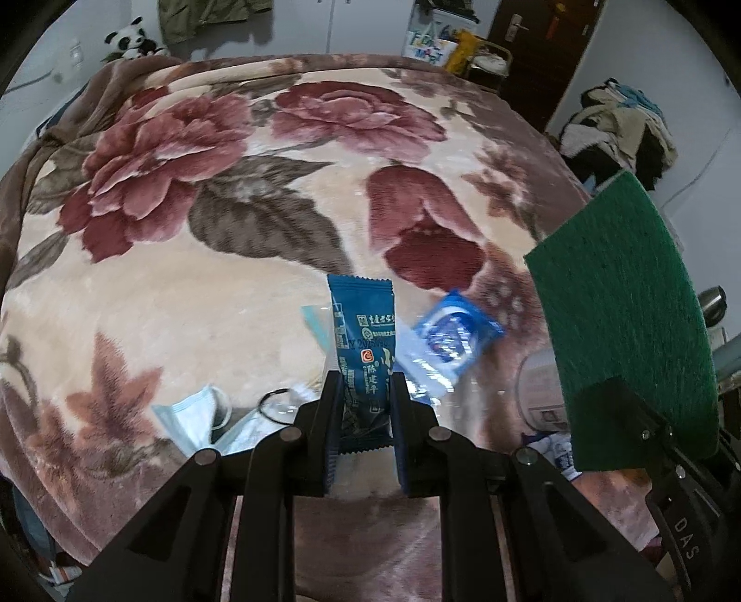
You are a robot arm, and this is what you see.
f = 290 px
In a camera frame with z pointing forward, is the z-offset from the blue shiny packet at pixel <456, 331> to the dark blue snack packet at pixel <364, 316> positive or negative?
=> Negative
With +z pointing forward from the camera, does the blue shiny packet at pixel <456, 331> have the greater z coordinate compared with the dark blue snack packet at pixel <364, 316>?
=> Yes
